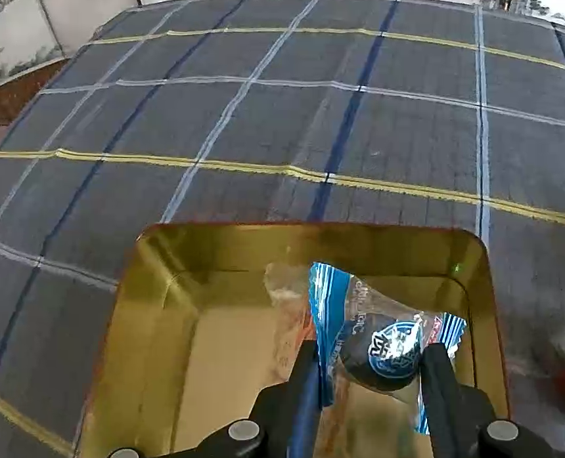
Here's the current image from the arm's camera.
**Tell me the distance from the camera to the gold tin at 140,325. (Unit: millimeters) Answer in a sentence.**
The distance between the lens and the gold tin at 140,325 is 198 mm.

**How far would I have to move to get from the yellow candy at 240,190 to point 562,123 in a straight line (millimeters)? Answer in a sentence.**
I can't find the yellow candy in this picture.

**200 mm — is the blue-wrapped candy closer than that to the camera? Write 1 for yes and 0 for no.**
1

